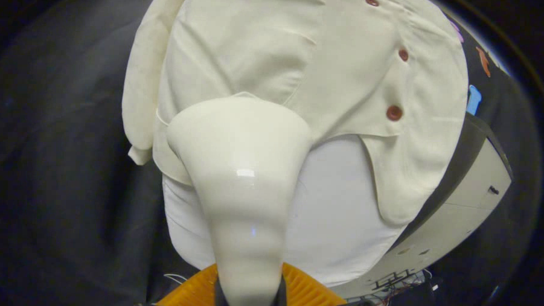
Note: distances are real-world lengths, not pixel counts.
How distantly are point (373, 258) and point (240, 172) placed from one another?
10.03 inches

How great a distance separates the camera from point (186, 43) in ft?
0.383

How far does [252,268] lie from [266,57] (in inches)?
6.26

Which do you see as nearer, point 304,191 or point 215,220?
point 215,220

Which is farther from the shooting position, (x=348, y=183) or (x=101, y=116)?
(x=101, y=116)

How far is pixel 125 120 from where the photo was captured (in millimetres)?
148

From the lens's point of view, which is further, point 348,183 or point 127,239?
point 127,239

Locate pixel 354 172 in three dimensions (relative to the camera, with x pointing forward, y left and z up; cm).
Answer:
(17.0, -7.8, -1.8)

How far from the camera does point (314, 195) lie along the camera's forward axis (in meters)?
0.177

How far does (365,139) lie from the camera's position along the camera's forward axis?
15.7 cm

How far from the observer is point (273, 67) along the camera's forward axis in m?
0.134

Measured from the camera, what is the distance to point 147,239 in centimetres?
32.6

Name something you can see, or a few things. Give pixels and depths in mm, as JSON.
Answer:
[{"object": "garment steamer", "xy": [242, 200], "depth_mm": 94}]

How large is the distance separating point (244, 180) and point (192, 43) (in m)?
0.126

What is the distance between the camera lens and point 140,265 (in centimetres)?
31.5

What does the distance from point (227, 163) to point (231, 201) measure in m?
0.022

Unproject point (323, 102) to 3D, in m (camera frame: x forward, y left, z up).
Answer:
(0.147, -0.041, 0.047)

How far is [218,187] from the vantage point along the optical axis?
95 mm
